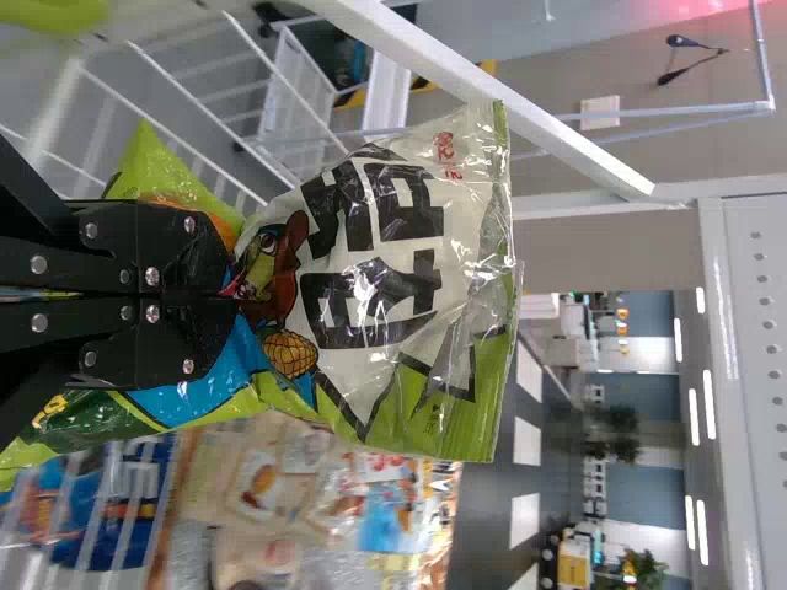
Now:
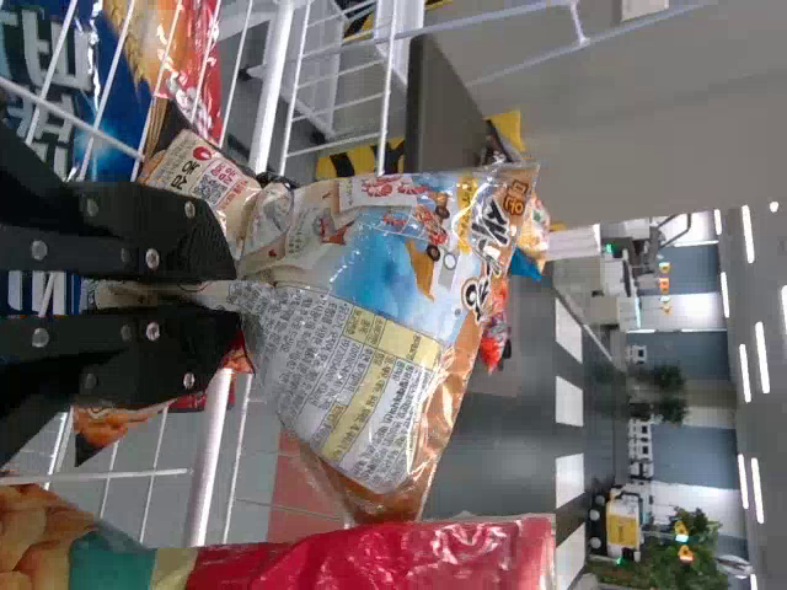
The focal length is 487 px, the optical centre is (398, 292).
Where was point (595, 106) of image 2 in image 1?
hidden
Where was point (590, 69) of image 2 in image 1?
[552, 168]
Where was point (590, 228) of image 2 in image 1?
[550, 295]
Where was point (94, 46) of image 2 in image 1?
hidden
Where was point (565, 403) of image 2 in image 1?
[523, 443]
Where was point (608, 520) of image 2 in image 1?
[560, 560]
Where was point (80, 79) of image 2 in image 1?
hidden
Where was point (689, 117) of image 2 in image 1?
[634, 217]
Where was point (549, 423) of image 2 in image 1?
[507, 462]
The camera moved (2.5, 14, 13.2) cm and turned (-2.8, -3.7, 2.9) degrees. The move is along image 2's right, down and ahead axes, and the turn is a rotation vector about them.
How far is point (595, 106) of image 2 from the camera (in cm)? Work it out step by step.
In image 1: hidden, so can't triangulate
Depth by eye: about 141.0 cm
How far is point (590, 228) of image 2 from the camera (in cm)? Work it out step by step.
In image 1: (550, 295)
Lens distortion: small
Corrected for the turn = (550, 295) rotated by (2.8, 3.7, -2.9) degrees = (585, 262)
Disparity in y = 262 - 228 = 34 px
Pixels from centre = 262 - 292 = -30 px
Depth = (focal length * move down - pixels from centre * move ahead) / disparity = (487 * 14 - (-30) * 13.2) / 34 = (6818 - (-396)) / 34 = 7214 / 34 = 212.2 cm
